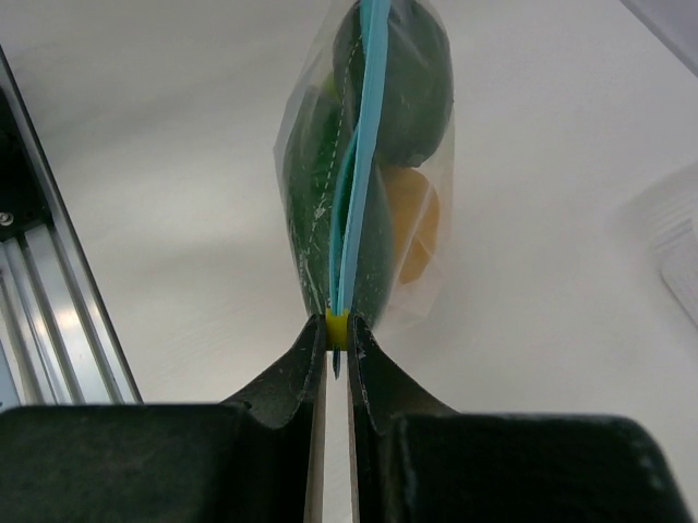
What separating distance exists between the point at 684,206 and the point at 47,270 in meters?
0.654

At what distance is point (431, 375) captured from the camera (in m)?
0.388

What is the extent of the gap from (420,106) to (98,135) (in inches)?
16.40

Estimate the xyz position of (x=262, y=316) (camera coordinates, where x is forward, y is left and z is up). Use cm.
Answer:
(40.2, 8.1, -4.8)

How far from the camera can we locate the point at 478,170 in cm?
45.7

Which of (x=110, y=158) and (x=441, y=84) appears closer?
(x=441, y=84)

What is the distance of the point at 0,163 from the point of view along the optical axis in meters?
0.431

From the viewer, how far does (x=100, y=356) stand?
38.7 cm

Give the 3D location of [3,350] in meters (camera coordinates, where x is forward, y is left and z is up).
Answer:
(0.385, 0.315, -0.078)

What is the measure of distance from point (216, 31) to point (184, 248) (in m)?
0.281

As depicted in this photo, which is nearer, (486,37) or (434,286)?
(434,286)

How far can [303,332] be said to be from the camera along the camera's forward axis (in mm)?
125

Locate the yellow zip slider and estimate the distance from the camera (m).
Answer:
[339, 328], 0.147 m

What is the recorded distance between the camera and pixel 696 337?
403 millimetres

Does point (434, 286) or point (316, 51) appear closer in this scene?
point (434, 286)

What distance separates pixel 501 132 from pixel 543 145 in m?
0.048

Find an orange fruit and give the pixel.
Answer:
[413, 223]

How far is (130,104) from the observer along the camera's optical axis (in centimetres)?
47.6

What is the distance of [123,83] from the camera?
0.485m
